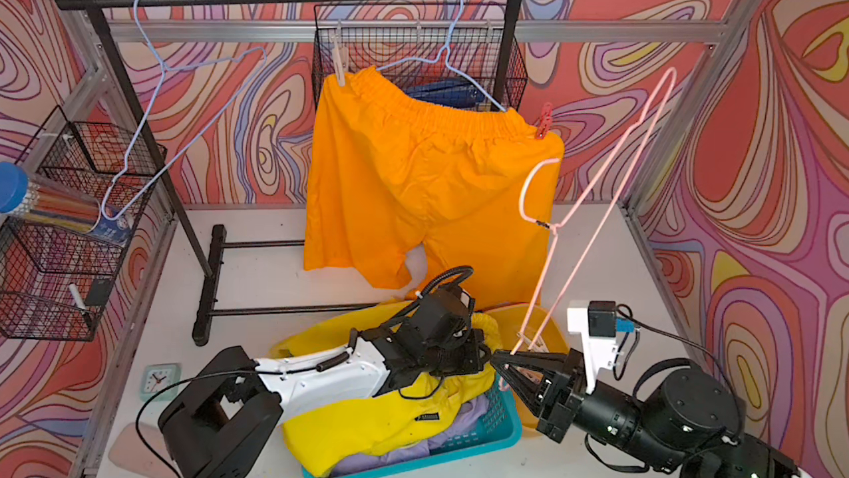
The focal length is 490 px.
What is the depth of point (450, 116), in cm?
73.4
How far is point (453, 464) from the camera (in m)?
0.750
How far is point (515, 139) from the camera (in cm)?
69.9
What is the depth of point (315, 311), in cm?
100.8
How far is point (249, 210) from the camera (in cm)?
126.2
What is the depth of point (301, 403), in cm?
51.3
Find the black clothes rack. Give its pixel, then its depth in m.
(214, 309), 1.043 m
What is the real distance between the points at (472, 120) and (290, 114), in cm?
48.8
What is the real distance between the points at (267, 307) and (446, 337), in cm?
47.0
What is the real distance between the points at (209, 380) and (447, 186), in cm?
49.6
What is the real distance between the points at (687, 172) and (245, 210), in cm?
103.9
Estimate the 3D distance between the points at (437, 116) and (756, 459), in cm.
56.1
